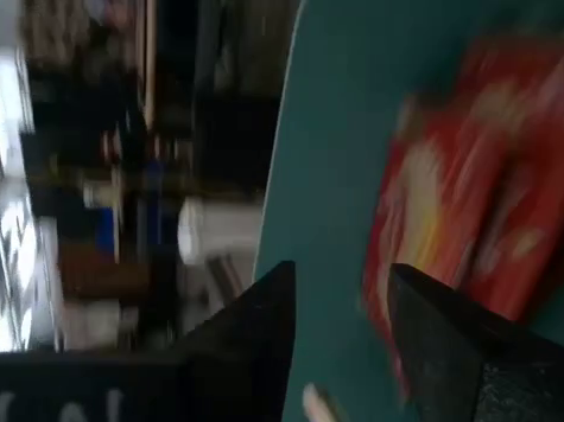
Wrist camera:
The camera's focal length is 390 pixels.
### Where in the image can you see a red bag?
(487, 176)

### Range to the teal floor seen at (321, 140)?
About 252 millimeters from the camera.

